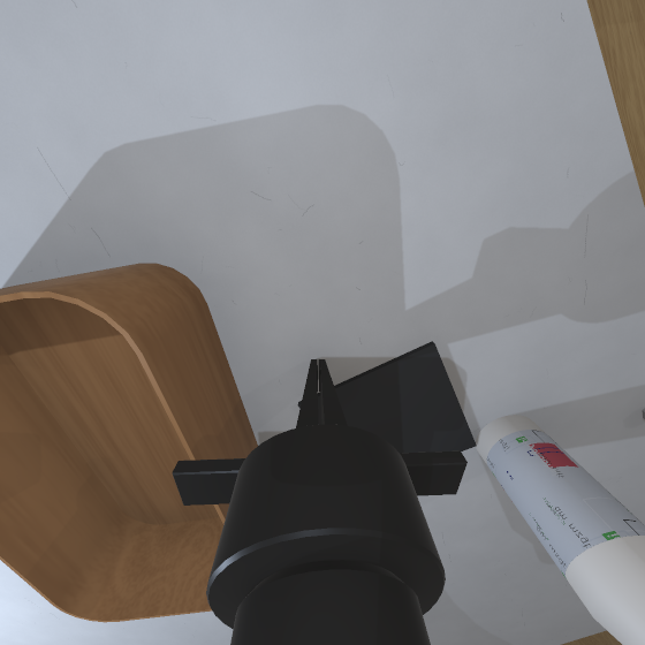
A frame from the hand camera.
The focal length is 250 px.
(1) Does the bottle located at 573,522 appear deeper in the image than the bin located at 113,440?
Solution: no
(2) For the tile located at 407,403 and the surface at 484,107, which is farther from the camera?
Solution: It's the tile located at 407,403.
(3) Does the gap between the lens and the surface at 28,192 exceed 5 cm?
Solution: yes
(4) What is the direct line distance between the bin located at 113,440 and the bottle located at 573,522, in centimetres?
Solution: Somewhere around 29.9 cm.
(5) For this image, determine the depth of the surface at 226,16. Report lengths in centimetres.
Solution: Roughly 10.9 cm from the viewpoint.
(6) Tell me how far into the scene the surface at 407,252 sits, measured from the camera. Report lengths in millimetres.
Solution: Somewhere near 148 mm.
